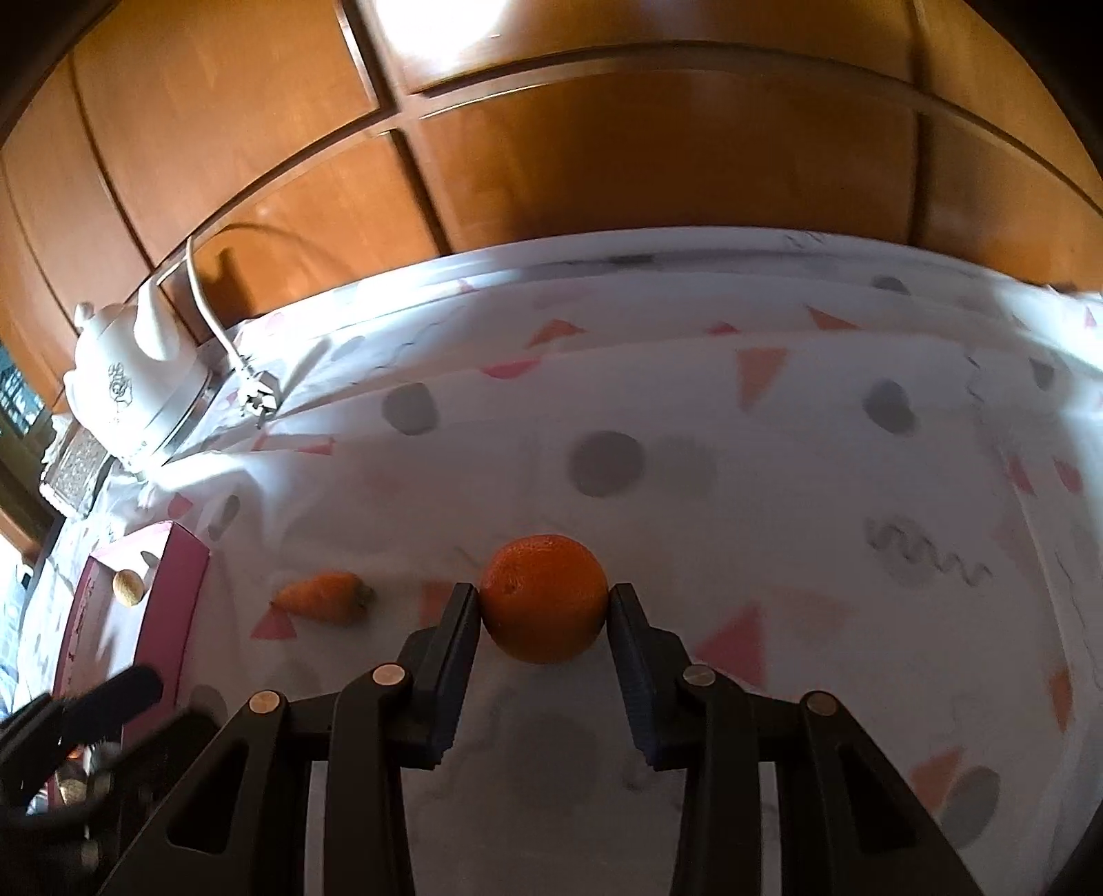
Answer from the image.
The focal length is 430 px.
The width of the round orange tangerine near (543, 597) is 0.04 metres.
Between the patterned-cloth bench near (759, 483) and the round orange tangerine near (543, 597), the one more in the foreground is the round orange tangerine.
